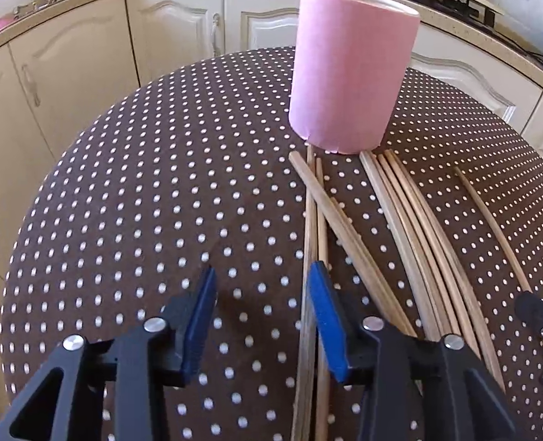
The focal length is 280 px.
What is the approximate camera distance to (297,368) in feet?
0.36

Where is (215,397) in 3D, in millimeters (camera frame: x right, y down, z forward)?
(-23, 76, 101)

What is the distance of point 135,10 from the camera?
0.64 metres

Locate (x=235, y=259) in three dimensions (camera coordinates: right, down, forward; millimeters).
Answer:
(-18, 20, 141)

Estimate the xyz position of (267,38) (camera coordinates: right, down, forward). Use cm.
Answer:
(-0.6, -45.5, 59.7)

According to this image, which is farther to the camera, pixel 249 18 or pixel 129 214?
pixel 249 18

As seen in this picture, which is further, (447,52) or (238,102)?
(447,52)

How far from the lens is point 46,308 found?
0.358ft

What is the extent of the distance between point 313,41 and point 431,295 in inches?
6.37

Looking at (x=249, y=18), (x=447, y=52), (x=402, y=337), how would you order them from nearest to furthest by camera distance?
(x=402, y=337) → (x=447, y=52) → (x=249, y=18)

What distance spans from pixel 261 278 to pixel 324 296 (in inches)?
1.72

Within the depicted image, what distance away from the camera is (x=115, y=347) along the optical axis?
0.229ft

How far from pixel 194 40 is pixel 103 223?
2.503ft

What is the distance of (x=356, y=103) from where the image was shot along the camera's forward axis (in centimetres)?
16.4

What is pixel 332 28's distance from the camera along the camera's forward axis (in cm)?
13.0

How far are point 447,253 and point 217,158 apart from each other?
16.1 centimetres

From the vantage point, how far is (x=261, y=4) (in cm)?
52.5

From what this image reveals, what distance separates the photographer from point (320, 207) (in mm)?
162

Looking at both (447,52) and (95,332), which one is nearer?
(95,332)

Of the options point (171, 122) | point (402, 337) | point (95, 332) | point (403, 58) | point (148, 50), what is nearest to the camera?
point (402, 337)

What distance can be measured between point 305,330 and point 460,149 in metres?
0.23

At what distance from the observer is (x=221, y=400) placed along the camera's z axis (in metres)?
0.10

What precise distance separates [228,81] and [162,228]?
0.18 metres
